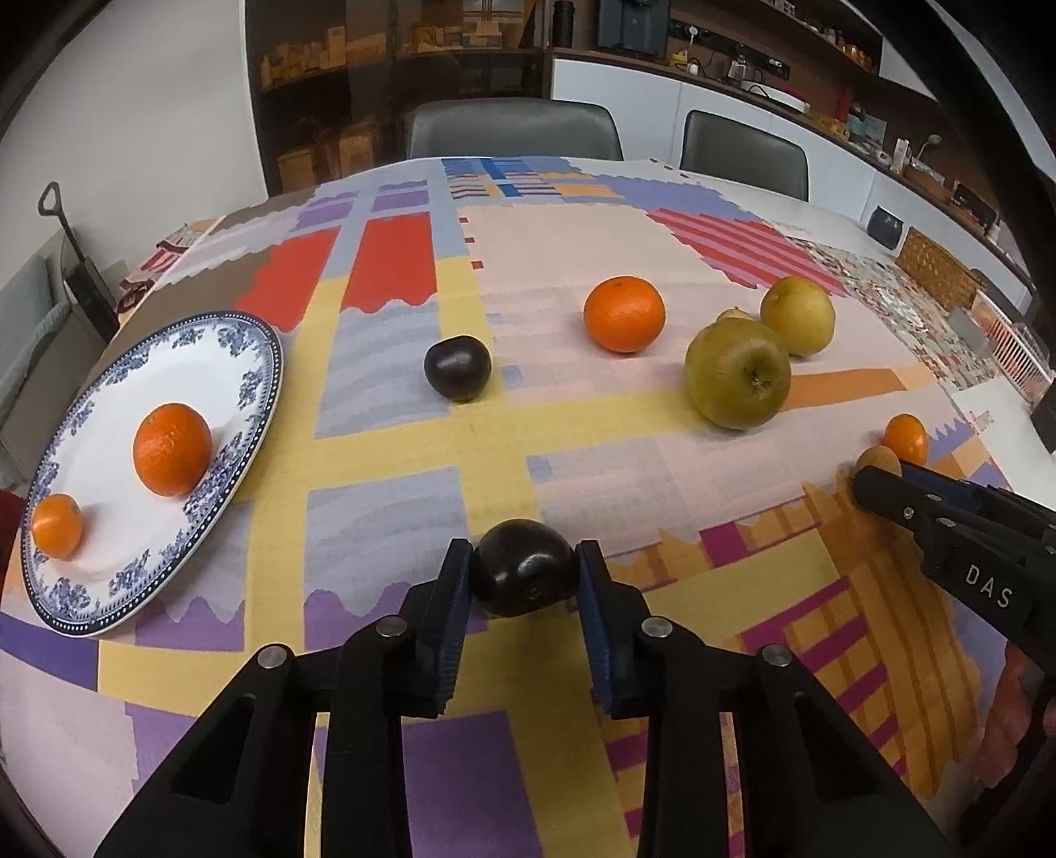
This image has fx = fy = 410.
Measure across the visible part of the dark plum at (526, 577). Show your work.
Real size ≈ 2.6 cm
Edge pixels: (509, 520), (536, 610)
Apparent size = √((536 - 509)² + (610 - 520)²) = 94 px
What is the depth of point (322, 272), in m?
0.254
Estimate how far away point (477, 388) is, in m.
0.167
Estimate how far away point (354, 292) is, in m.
0.233
